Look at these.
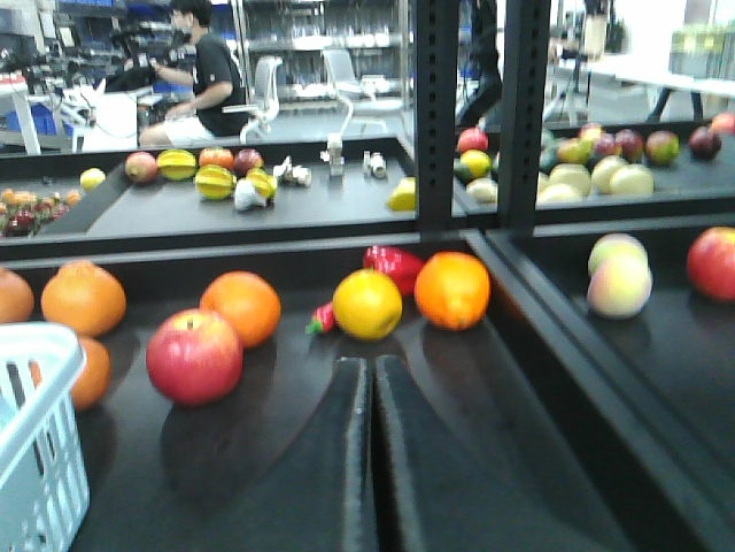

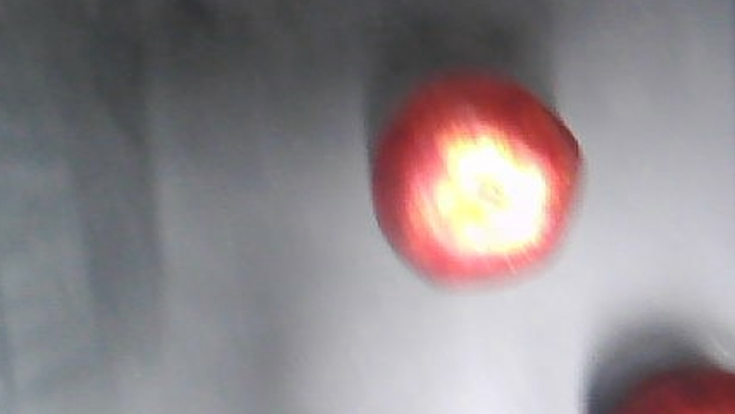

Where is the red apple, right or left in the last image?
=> right
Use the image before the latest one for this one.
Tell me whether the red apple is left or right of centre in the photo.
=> left
